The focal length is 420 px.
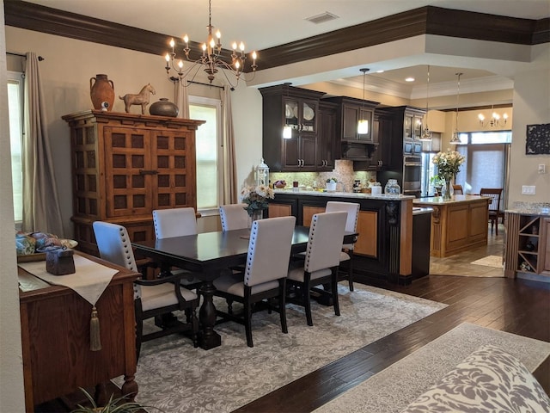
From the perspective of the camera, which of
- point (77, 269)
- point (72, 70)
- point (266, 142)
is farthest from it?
point (266, 142)

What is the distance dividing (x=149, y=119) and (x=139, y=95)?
0.30m

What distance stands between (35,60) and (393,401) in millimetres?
4690

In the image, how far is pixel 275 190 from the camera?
695 centimetres

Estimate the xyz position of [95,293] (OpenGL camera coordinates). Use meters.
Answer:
(-0.95, -0.46, -2.24)

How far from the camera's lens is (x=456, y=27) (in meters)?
4.77

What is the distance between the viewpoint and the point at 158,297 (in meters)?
3.18

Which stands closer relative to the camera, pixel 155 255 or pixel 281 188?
pixel 155 255

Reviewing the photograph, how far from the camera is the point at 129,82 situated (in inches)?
213

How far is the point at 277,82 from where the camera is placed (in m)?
6.38

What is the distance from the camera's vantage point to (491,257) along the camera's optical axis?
22.6 feet

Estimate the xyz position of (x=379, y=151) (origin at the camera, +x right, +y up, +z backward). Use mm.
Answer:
(2255, 1178, -9117)

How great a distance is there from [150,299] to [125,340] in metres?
0.73

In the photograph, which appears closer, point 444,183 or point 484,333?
point 484,333

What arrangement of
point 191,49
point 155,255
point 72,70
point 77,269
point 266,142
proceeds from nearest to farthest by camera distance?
point 77,269 → point 155,255 → point 72,70 → point 191,49 → point 266,142

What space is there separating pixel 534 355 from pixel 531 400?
2563 mm

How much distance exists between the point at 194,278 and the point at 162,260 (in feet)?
1.01

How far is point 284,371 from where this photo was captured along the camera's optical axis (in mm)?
3049

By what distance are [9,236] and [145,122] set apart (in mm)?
3966

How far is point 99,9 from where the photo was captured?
4.68 meters

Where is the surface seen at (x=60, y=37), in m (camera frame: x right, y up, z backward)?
(-2.43, 1.92, -4.79)

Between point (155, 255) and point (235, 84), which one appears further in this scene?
point (235, 84)

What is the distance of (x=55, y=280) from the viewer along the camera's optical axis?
226 cm
